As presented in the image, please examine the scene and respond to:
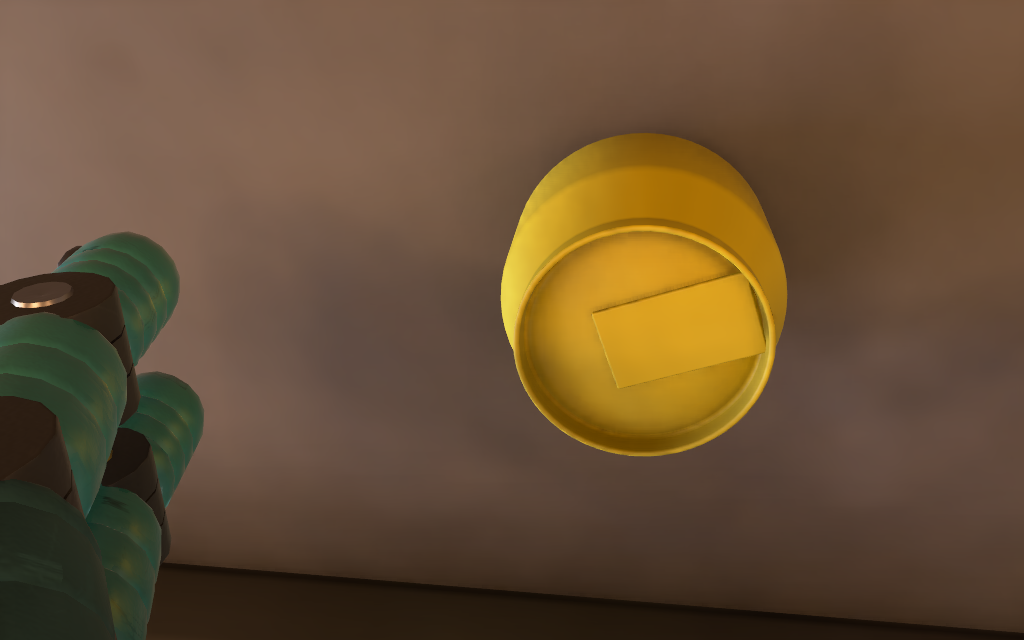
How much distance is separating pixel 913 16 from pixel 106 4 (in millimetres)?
151

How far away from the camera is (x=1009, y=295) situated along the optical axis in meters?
0.18

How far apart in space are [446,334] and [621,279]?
0.07m

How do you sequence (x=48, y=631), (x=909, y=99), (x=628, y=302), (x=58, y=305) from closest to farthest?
1. (x=48, y=631)
2. (x=58, y=305)
3. (x=628, y=302)
4. (x=909, y=99)

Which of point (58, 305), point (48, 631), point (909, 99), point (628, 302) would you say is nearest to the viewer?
point (48, 631)

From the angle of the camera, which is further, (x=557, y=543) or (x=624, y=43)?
(x=557, y=543)

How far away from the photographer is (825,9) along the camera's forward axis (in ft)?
0.52

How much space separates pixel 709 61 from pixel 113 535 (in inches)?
4.96

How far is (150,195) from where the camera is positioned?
0.621 feet

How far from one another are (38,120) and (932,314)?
189 mm

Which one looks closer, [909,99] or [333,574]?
[909,99]

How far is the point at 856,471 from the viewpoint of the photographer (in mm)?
198

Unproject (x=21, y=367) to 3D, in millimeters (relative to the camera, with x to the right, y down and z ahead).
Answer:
(-49, 5, 88)

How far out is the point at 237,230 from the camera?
19.0 centimetres

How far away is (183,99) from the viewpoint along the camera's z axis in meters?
0.18

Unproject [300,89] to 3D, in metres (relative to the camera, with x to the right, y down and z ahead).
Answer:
(-0.042, -0.046, 0.175)

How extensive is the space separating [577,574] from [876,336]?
9.2 centimetres

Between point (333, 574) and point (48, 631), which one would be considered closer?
point (48, 631)

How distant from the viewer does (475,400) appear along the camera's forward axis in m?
0.20

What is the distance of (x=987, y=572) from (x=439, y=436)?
13.1 centimetres

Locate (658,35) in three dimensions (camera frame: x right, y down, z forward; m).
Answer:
(0.027, -0.052, 0.163)

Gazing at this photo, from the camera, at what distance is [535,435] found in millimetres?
204

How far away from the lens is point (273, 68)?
0.571ft
